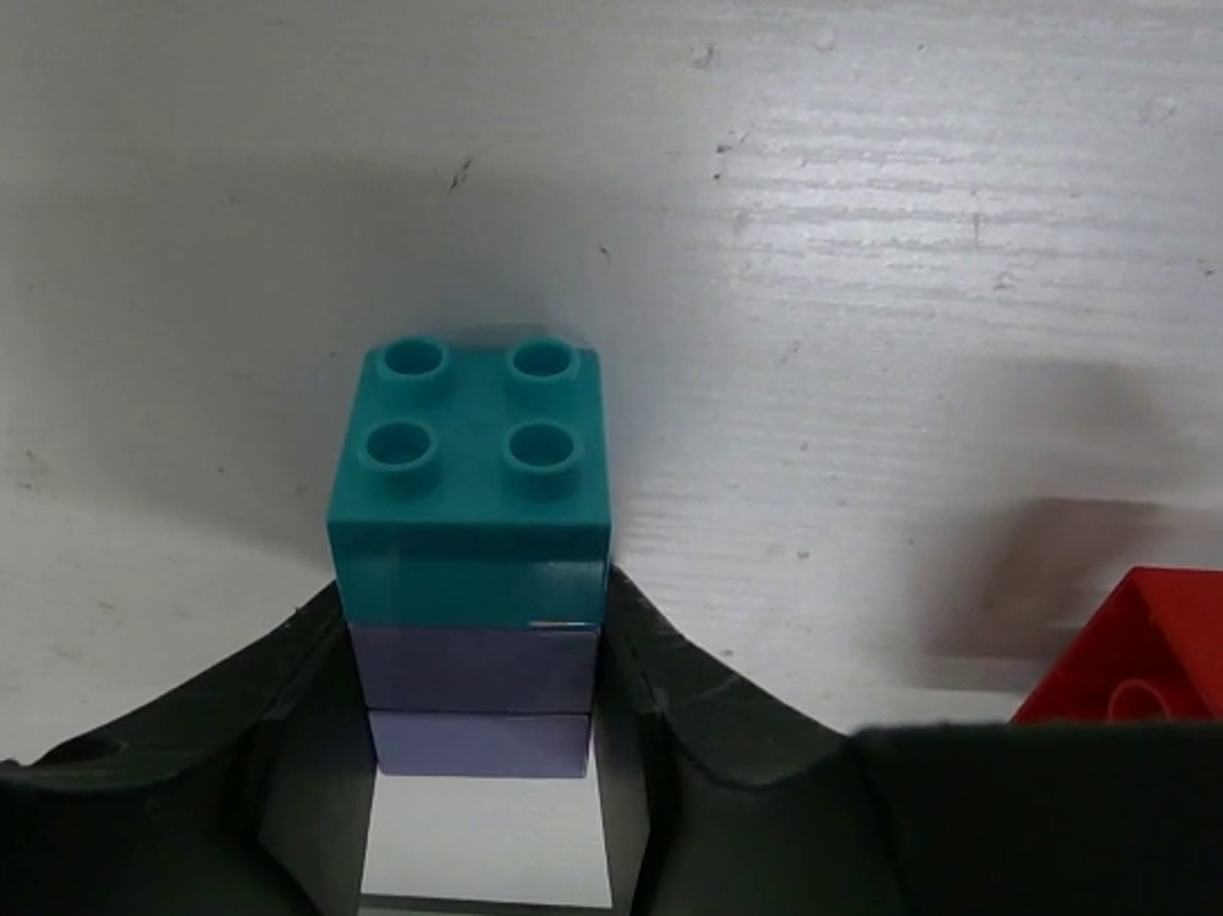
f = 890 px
**Sorting the teal brick at column 470, row 515 and the purple brick at column 418, row 743 by pixel row counted from the top, largest first, which ends up first in the list: the purple brick at column 418, row 743 or the teal brick at column 470, row 515?**
the purple brick

**Sorting the teal brick at column 470, row 515 and the purple brick at column 418, row 743 by pixel row counted from the top, largest first, which ends up first in the list: the teal brick at column 470, row 515 or the purple brick at column 418, row 743?**
the purple brick

